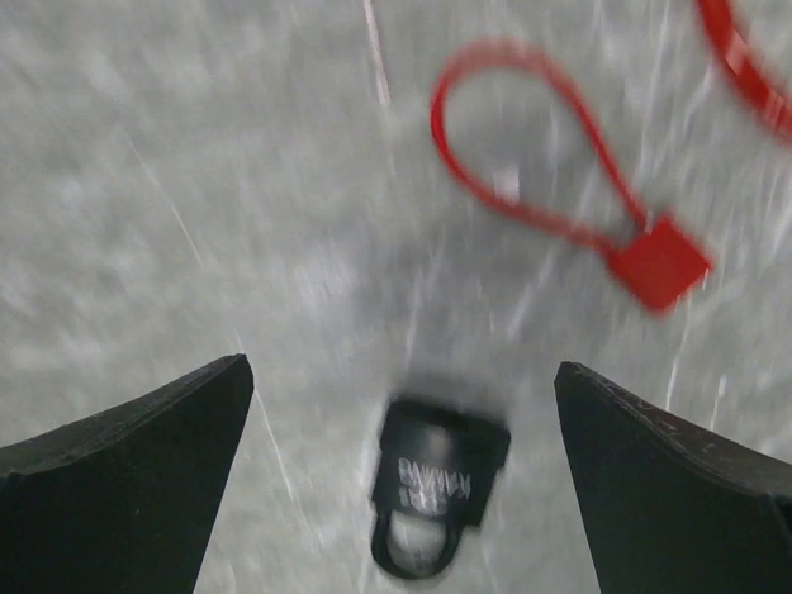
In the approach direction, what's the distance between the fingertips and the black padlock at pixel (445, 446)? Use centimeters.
2.0 centimeters
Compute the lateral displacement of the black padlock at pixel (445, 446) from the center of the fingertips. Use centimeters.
right by 1.5 centimeters
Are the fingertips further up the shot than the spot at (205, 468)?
yes
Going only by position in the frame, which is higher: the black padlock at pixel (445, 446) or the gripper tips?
the gripper tips
